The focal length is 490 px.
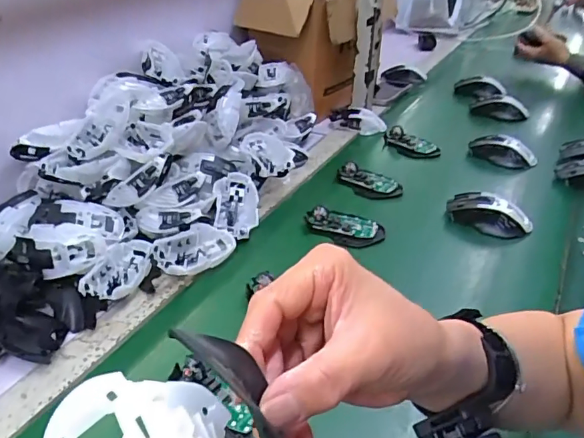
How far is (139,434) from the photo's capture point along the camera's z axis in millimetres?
164

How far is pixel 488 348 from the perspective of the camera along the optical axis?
289mm

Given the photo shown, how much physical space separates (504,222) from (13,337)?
0.641m

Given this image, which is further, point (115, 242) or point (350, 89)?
point (350, 89)

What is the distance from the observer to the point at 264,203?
776 millimetres

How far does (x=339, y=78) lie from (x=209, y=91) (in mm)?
332

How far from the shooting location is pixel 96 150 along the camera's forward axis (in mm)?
642

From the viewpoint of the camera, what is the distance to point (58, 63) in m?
1.072

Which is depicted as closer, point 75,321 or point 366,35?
point 75,321

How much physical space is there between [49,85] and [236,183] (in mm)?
662

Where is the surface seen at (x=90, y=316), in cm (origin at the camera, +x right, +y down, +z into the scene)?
(-23.8, 11.5, 56.1)

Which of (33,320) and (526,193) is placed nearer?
(33,320)

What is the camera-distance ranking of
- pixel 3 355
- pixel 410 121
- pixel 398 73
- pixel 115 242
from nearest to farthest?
1. pixel 3 355
2. pixel 115 242
3. pixel 410 121
4. pixel 398 73

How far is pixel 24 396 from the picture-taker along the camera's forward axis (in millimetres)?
476

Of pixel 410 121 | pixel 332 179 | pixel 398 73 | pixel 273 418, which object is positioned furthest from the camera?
pixel 398 73

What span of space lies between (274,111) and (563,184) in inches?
18.83

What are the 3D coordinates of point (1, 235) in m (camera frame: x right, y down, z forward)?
(-0.374, 0.021, 0.603)

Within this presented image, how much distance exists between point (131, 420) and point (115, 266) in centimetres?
48.5

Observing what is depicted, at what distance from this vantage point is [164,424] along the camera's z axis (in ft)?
0.549

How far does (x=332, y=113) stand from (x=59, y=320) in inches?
27.39

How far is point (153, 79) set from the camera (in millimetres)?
769

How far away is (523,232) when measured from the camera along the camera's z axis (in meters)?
0.701

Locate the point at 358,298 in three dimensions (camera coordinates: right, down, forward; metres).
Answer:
(0.030, 0.036, 0.226)
